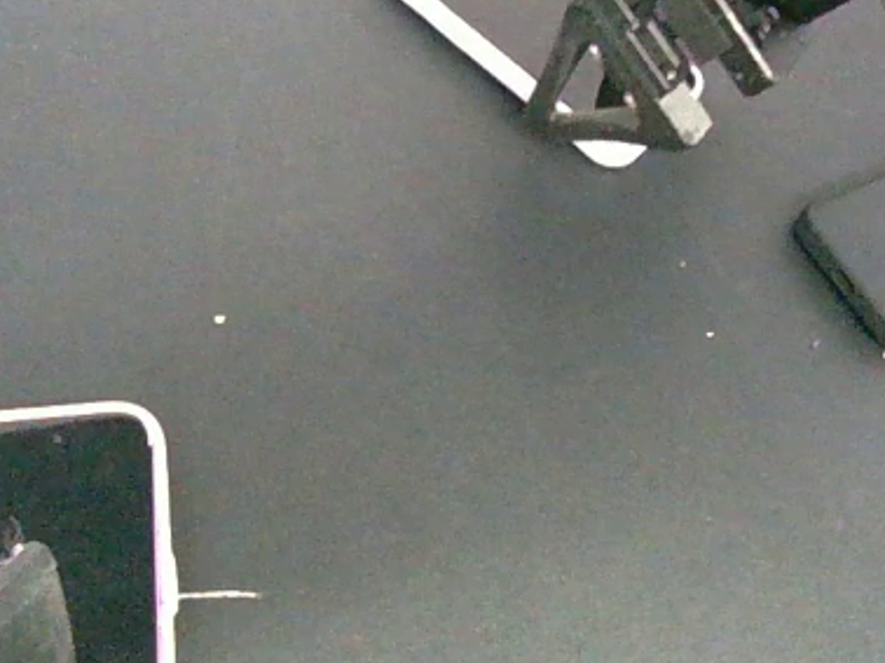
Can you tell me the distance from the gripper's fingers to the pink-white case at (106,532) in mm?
Approx. 204 millimeters
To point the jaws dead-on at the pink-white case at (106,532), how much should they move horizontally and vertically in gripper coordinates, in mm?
Left 111 millimeters, down 105 millimeters
